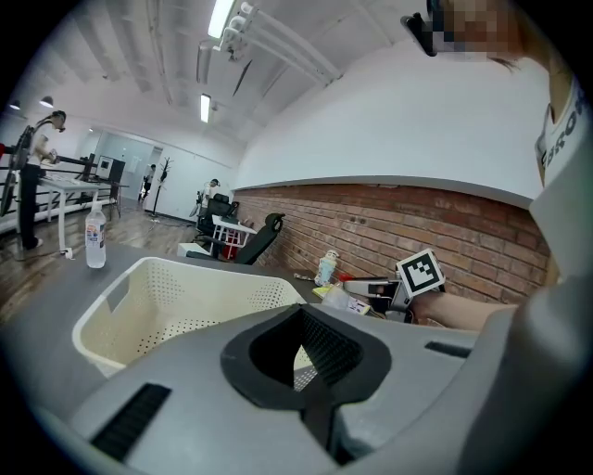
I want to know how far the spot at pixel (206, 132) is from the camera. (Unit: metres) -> 3.33
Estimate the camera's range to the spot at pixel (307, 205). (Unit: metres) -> 1.34
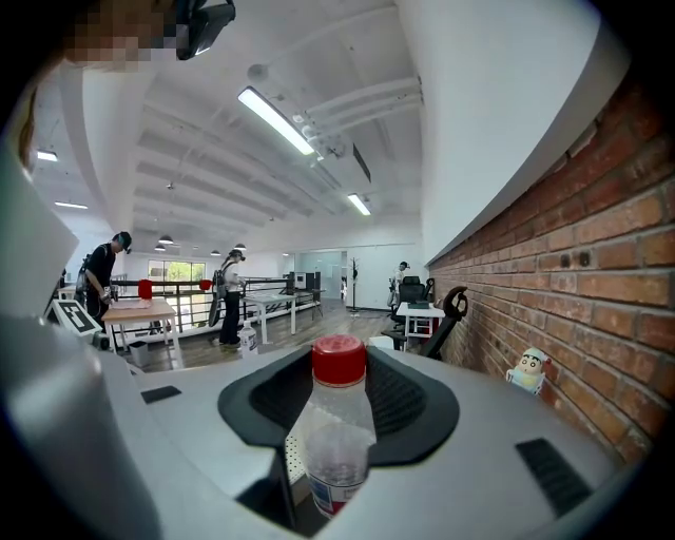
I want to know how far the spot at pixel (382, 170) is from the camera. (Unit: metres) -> 2.84
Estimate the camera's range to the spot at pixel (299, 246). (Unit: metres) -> 6.22
